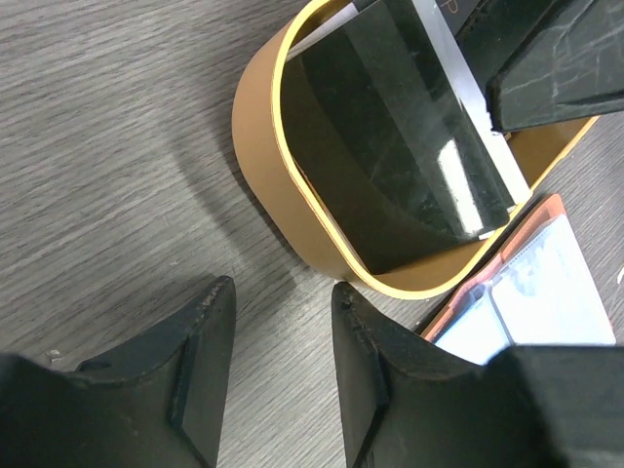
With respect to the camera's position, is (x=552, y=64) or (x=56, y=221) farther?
(x=56, y=221)

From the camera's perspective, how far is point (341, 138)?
140mm

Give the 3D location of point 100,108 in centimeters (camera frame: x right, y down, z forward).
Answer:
(-6.6, -3.9, 12.7)

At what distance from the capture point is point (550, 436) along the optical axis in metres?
0.032

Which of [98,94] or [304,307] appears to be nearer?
[98,94]

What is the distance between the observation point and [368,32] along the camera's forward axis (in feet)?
0.417

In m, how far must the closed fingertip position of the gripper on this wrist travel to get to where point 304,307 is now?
0.022

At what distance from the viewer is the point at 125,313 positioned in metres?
0.133

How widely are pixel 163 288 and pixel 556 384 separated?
0.413 ft

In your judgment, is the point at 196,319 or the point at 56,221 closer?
the point at 196,319

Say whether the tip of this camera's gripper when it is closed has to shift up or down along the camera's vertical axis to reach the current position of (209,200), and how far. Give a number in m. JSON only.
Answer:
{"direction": "up", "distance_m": 0.031}

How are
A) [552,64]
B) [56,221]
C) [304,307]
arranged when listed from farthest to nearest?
1. [304,307]
2. [56,221]
3. [552,64]

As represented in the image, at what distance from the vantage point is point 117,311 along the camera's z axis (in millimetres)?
132

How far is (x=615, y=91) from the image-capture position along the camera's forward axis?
0.096 meters

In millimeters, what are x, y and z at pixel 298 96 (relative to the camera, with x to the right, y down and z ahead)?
(-4, -44, 136)

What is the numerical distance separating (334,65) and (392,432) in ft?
0.350

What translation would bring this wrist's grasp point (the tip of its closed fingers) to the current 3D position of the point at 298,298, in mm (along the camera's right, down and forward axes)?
(6, 7, 16)

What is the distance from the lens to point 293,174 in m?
0.115

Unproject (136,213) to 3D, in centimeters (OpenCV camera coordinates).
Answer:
(-5.7, -0.7, 13.3)

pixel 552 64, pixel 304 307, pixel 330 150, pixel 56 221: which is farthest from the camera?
pixel 304 307

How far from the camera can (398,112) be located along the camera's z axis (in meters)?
0.135

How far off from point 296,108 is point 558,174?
7.26 inches

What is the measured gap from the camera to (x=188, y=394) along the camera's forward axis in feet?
0.249

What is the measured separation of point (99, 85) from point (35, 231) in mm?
49

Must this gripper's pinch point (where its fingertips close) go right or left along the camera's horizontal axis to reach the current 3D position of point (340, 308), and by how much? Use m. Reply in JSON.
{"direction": "right", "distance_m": 0.019}

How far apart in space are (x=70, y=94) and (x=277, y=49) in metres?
0.065

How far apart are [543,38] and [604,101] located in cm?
2.1
